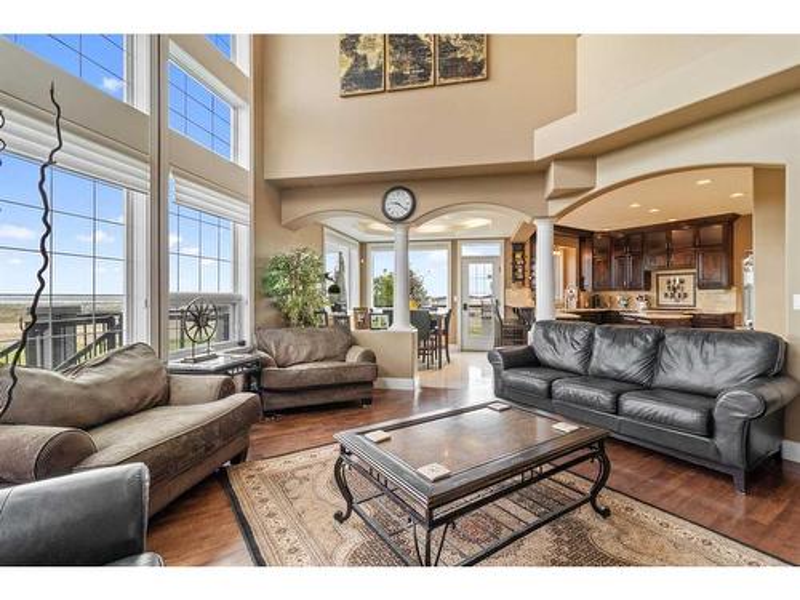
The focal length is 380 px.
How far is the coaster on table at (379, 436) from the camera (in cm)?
198.5
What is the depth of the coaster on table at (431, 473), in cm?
159.3
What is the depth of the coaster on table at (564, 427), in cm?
212.7
